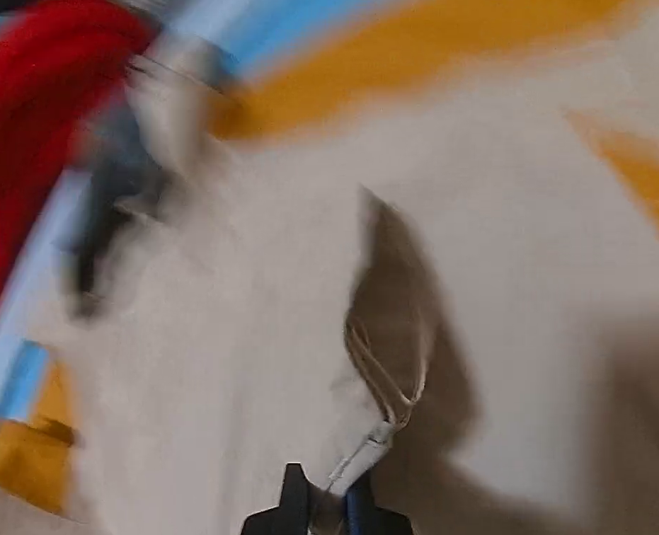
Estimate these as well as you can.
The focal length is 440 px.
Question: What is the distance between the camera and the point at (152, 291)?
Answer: 26.4 cm

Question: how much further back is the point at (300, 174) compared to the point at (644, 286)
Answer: 11.3 cm

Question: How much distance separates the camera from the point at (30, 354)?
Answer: 46.7 cm

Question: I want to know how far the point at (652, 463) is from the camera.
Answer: 9.2 cm

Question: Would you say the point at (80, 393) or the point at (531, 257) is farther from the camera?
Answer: the point at (80, 393)

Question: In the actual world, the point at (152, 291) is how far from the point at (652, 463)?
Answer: 27.3 cm

